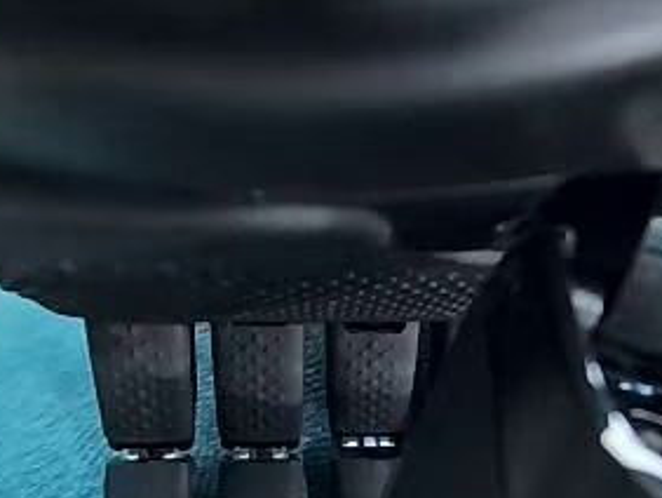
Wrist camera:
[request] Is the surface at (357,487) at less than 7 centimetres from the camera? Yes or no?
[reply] No
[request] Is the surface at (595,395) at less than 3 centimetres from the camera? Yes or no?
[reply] No
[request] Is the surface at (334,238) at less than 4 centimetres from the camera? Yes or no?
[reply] No
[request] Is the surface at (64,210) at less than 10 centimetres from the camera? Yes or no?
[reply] Yes
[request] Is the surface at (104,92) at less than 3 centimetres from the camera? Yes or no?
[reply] No
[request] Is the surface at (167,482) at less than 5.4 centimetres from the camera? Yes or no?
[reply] No
